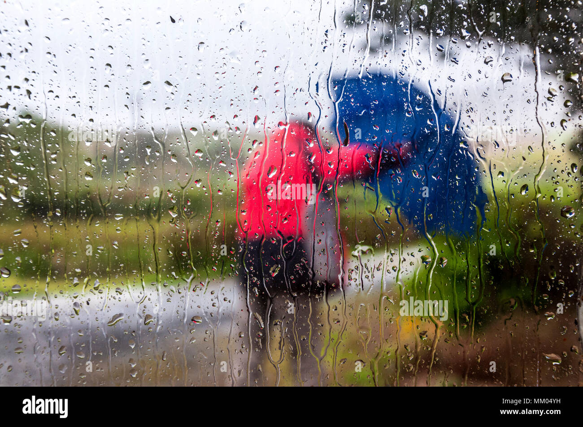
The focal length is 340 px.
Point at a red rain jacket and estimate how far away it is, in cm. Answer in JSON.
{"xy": [293, 179], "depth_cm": 180.0}
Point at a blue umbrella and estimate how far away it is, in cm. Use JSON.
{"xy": [427, 161], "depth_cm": 180.9}
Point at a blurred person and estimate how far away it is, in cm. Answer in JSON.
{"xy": [285, 235], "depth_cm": 180.2}
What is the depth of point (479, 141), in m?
1.815
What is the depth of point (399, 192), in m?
1.807
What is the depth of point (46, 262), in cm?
178.6
